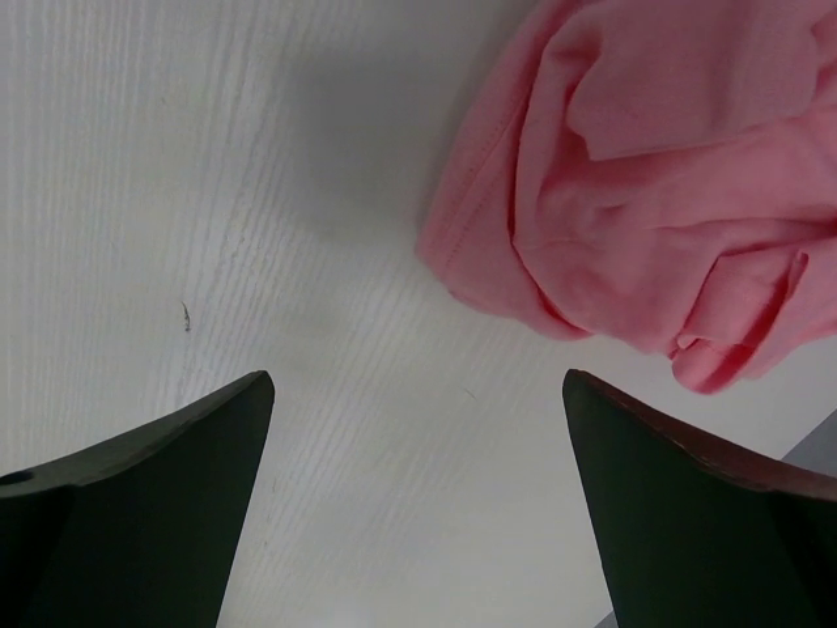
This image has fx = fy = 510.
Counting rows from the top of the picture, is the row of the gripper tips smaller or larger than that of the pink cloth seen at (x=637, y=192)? The row number is larger for the gripper tips.
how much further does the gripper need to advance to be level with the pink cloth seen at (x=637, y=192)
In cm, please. 4.2 centimetres ahead.
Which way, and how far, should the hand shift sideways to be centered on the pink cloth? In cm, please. Roughly 6.5 centimetres right for the pink cloth.
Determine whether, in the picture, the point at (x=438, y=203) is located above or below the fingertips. In the picture, the point at (x=438, y=203) is above the fingertips.
